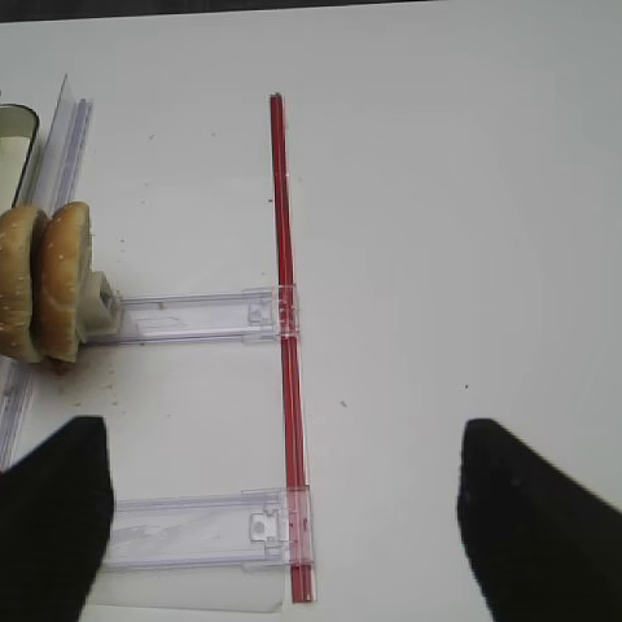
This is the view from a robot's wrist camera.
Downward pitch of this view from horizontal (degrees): 55 deg
